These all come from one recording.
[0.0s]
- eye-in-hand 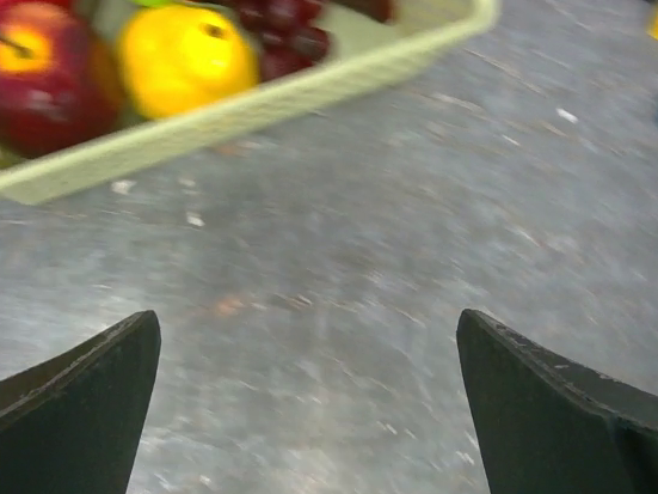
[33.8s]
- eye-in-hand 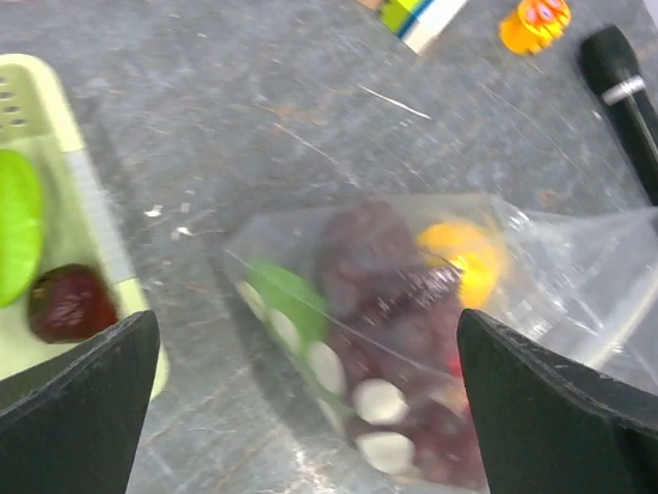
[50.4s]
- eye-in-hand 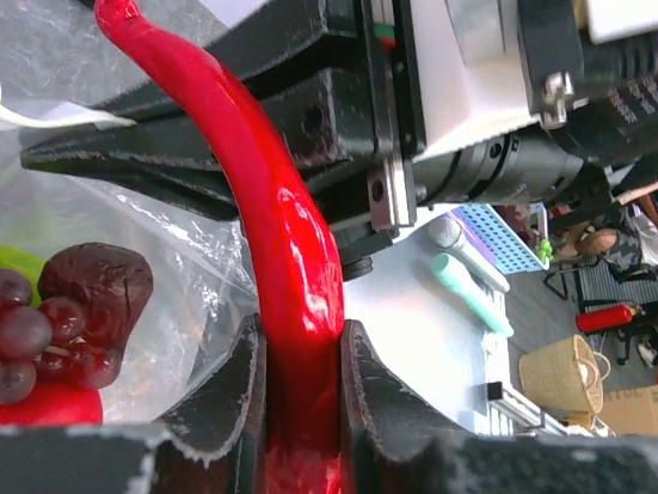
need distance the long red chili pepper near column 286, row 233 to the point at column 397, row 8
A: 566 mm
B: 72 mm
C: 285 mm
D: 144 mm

B

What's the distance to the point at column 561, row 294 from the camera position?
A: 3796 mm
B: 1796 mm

A

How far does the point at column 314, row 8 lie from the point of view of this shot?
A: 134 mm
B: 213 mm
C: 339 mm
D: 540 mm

A

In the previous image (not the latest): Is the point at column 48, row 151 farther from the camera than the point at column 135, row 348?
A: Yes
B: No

A

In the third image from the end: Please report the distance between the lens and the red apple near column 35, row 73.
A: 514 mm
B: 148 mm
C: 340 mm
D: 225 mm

D

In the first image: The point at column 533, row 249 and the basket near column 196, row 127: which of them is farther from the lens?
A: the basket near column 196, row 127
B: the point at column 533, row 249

B

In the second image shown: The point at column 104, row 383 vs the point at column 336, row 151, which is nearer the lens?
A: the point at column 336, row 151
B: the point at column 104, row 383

B

